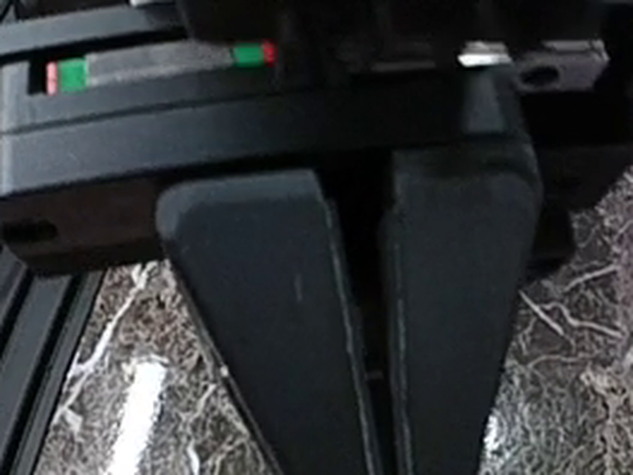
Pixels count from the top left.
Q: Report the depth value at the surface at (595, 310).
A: about 0.442 meters
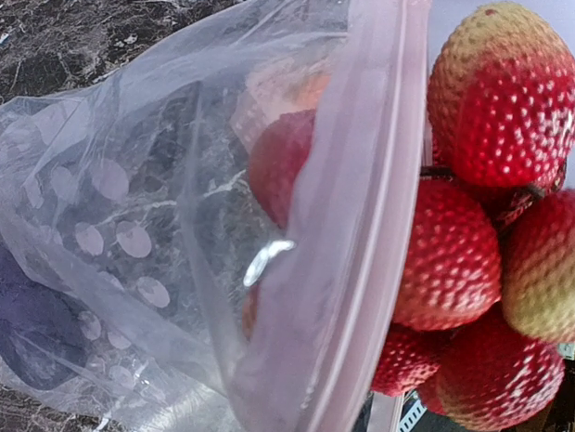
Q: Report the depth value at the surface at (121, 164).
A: about 0.270 meters
